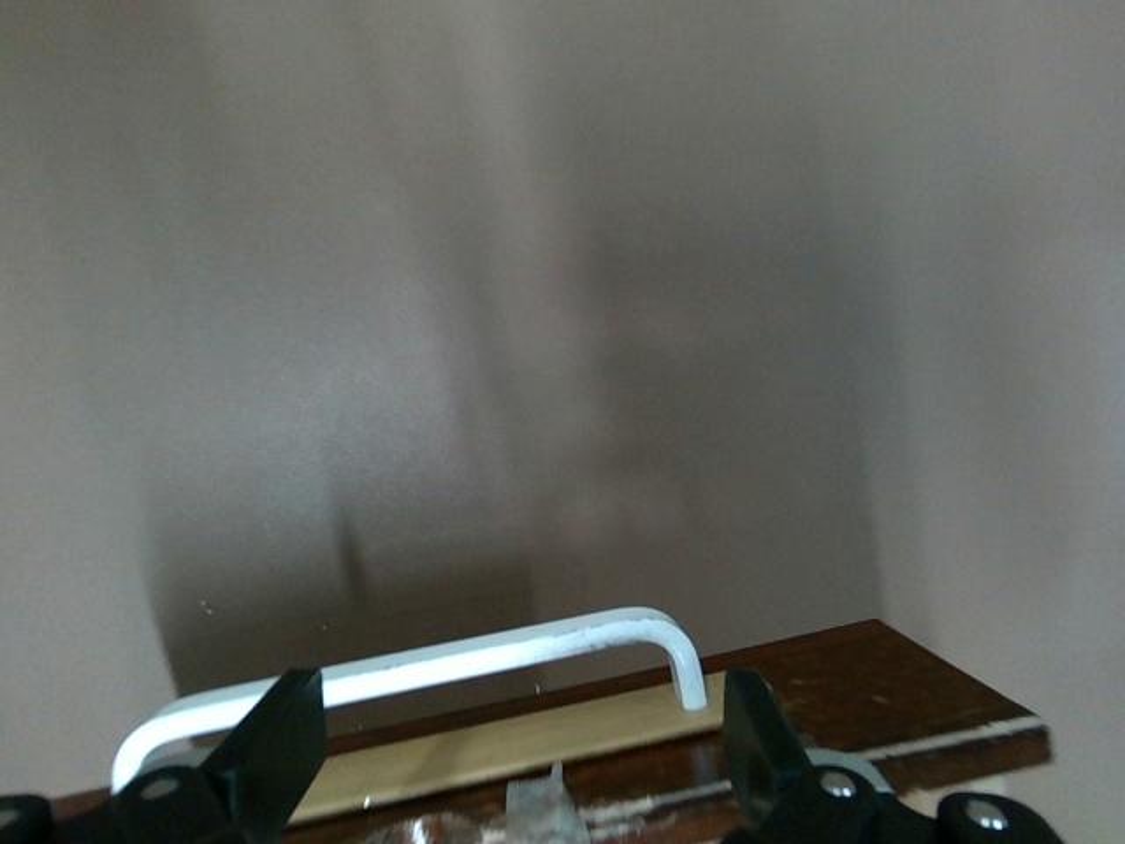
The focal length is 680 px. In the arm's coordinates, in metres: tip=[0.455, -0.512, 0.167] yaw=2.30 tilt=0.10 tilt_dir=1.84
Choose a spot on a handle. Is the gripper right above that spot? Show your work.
Handle: pixel (389, 676)
Where the gripper would land: (521, 624)
Offset right in the picture: about -0.038 m
Offset up in the picture: about -0.011 m
Picture right, in the arm's axes = (cos(yaw), sin(yaw)) = (cos(2.30), sin(2.30)) = (-0.666, 0.746)
Picture up, in the arm's axes = (-sin(yaw), cos(yaw)) = (-0.746, -0.666)
Move = offset right * picture right + offset up * picture up = -0.038 * (-0.666, 0.746) + (-0.011) * (-0.746, -0.666) = (0.034, -0.021) m
New position = tip + move = (0.455, -0.512) + (0.034, -0.021) = (0.489, -0.533) m
Distance to move = sqrt(0.034^2 + (-0.021)^2) = 0.040 m
Lined up (within 0.02 m)? 0.040 >= 0.02, so no
